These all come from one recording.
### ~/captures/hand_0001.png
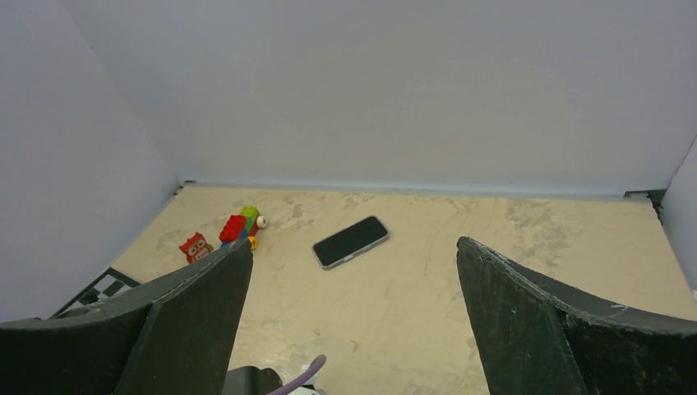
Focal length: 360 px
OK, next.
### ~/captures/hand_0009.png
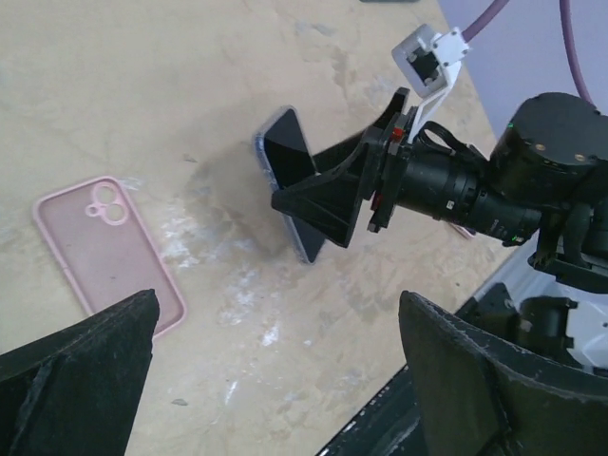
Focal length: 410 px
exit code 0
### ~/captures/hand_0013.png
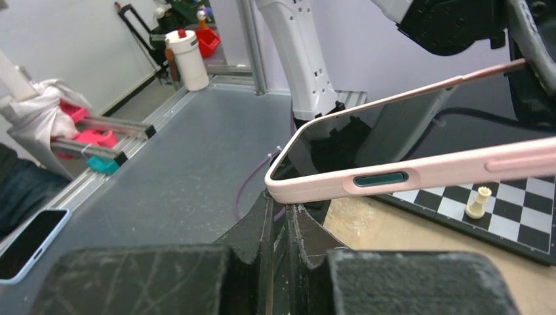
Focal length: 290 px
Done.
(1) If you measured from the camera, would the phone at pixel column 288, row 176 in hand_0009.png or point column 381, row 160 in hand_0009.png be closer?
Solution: Point column 381, row 160 in hand_0009.png.
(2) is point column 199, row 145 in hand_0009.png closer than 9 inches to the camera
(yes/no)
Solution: No.
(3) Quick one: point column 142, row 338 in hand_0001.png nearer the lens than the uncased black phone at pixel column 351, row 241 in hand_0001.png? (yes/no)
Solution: Yes.
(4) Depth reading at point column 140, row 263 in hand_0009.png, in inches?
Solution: 14.8 inches.
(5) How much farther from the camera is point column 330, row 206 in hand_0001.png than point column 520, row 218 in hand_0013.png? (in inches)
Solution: 15.8 inches.
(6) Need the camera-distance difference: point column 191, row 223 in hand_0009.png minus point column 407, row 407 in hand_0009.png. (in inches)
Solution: -4.2 inches.
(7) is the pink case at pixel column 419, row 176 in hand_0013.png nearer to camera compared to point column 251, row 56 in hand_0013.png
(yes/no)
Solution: Yes.
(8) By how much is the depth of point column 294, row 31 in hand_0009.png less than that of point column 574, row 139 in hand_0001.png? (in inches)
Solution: 5.0 inches.
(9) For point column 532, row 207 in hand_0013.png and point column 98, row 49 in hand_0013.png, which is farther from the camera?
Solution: Point column 98, row 49 in hand_0013.png.
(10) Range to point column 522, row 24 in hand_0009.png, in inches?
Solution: 25.6 inches.
